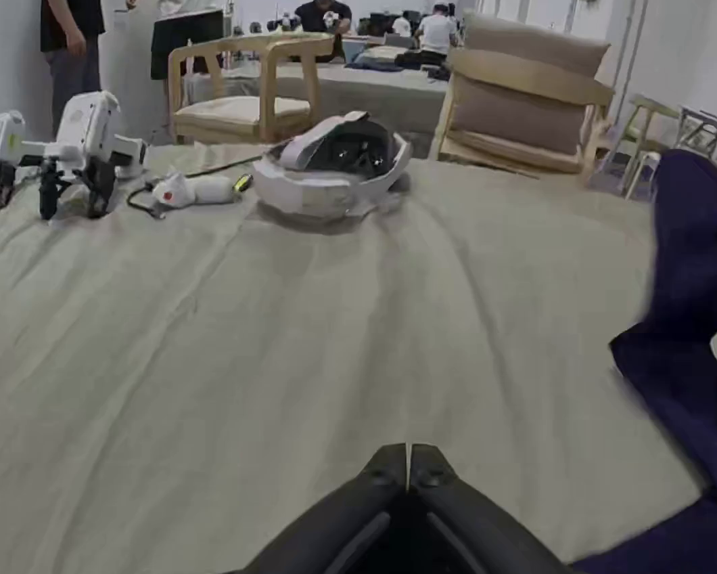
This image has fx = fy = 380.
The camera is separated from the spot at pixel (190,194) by 0.5 meters.
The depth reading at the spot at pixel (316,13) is 2.5 meters.
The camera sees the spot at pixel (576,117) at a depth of 0.9 meters.
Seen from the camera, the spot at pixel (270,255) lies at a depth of 0.4 meters.
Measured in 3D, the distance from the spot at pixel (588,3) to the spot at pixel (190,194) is 4.1 meters.
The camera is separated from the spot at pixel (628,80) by 2.5 meters.
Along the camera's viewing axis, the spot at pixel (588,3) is 2.6 meters out.
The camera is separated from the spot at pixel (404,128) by 1.7 meters.
